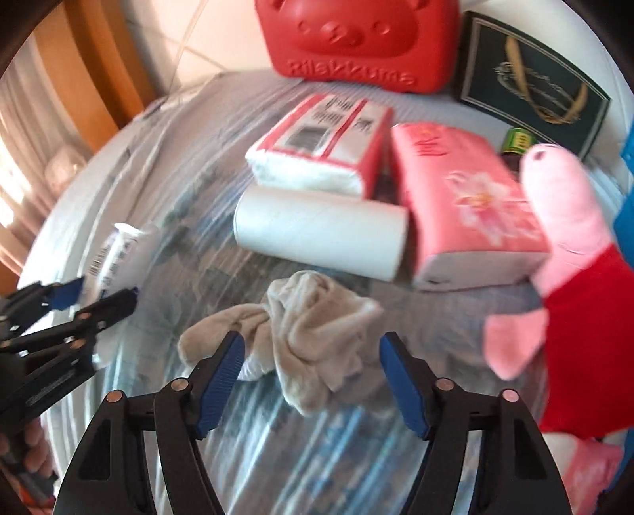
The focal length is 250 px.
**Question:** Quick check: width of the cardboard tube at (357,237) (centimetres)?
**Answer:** 4.2

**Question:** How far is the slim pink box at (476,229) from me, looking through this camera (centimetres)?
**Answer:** 10.0

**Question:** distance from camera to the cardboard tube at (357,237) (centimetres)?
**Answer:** 12.6

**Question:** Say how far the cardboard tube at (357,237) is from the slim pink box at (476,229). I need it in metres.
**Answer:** 0.063

